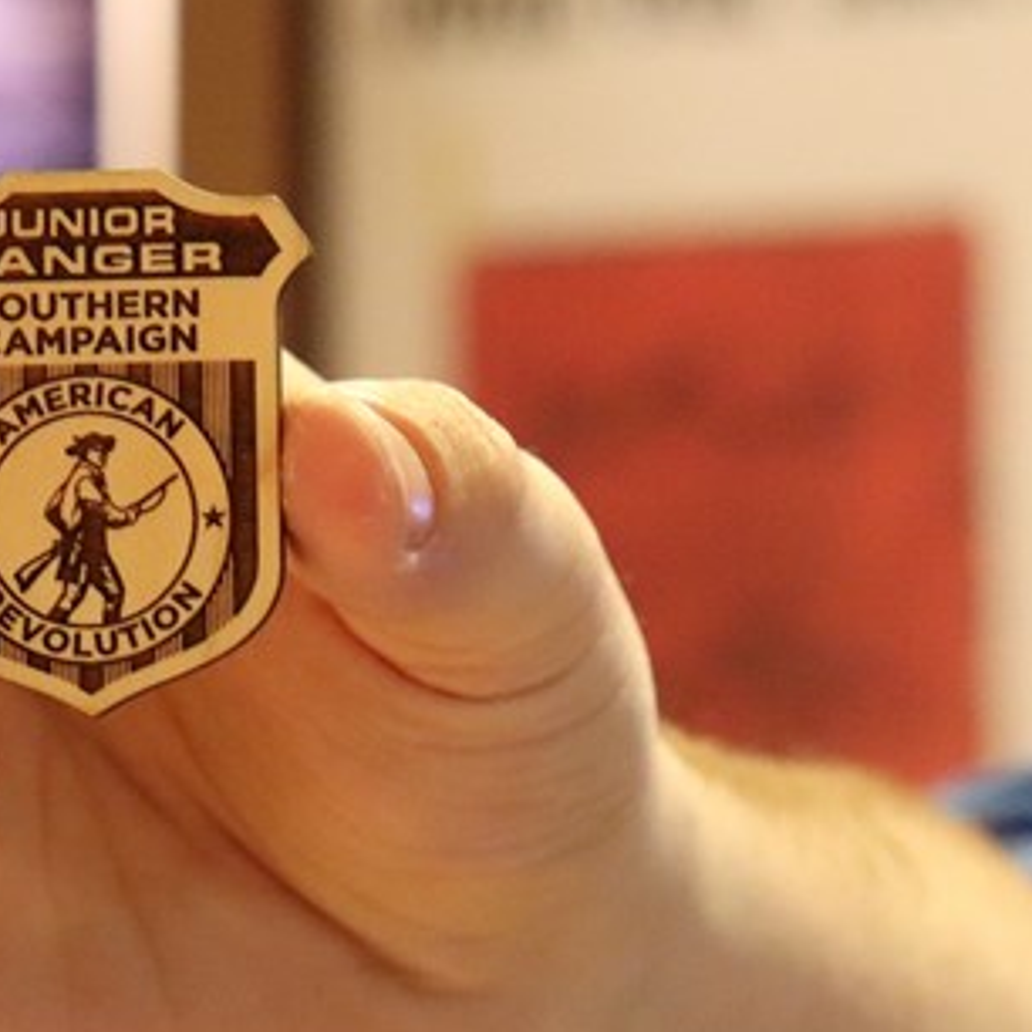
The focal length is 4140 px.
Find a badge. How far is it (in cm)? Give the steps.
Pixel: (92, 423)
Opposite edges: (86, 173), (92, 713)
Size in the image = √((92 − 86)² + (713 − 173)²) = 540 px
Real size ≈ 6.2 cm
Distance = focal length × real size / size in the image = 4140 × 6.2 / 540 = 47.5 cm
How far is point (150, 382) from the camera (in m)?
0.475
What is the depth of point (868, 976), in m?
0.621
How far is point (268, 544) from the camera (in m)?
0.470
